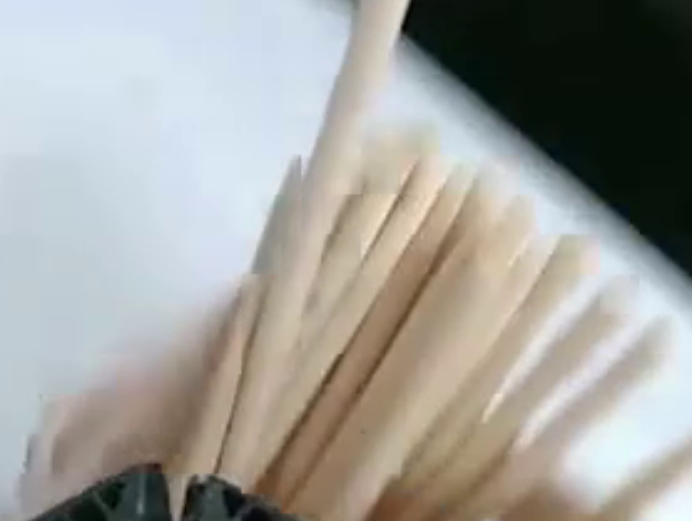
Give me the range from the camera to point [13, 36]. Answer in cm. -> 42.3
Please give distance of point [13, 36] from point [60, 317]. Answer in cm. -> 12.5
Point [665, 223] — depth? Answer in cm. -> 78.2
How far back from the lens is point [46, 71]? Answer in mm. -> 419
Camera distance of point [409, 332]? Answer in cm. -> 19.7
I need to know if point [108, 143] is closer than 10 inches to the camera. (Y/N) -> N
